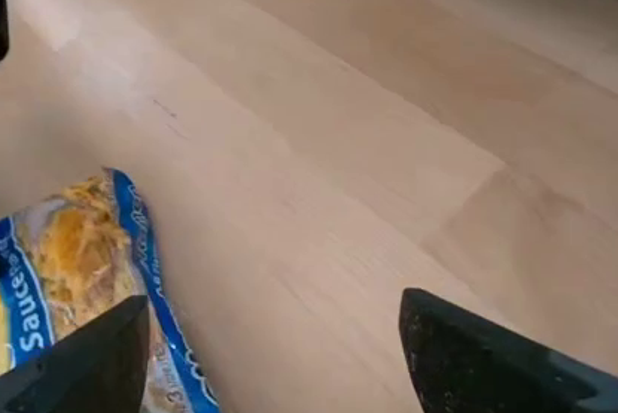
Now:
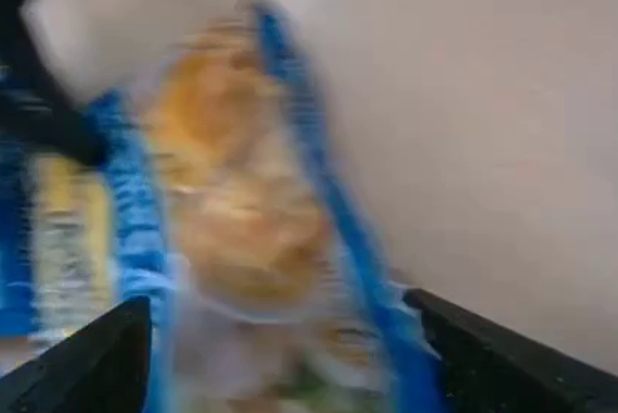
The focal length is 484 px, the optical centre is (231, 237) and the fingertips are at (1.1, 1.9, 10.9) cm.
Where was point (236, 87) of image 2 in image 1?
[101, 234]
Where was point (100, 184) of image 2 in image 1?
out of view
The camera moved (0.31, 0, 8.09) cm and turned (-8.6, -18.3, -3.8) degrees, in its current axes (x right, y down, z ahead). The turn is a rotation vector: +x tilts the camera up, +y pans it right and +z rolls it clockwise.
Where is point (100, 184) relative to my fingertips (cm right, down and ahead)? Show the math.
In image 1: out of view, so can't triangulate
Estimated depth ≈ 15.7 cm
Right of the camera = (x - centre x) · depth / focal length = (100 - 231) · 15.7 / 484 = -4.2 cm
Down from the camera = (y - centre y) · depth / focal length = (184 - 237) · 15.7 / 484 = -1.7 cm
From the fingertips = (right, down, depth) - fingertips = (-4.2, -1.7, 15.7) - (1.1, 1.9, 10.9) = (-5.3, -3.6, 4.8) cm
Between the fingers? no
